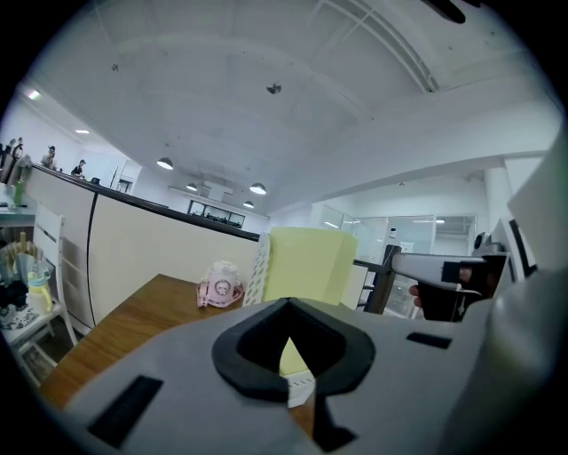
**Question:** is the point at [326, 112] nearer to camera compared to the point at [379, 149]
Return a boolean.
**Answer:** False

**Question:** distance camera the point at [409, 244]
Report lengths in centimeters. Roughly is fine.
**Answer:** 260

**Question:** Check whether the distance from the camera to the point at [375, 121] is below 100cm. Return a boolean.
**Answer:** False

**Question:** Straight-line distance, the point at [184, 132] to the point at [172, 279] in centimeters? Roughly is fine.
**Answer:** 482

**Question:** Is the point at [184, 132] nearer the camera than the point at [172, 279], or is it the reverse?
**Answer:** point at [172, 279]

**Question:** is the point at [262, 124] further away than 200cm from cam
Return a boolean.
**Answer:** True

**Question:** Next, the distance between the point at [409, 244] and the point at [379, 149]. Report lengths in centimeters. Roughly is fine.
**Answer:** 249

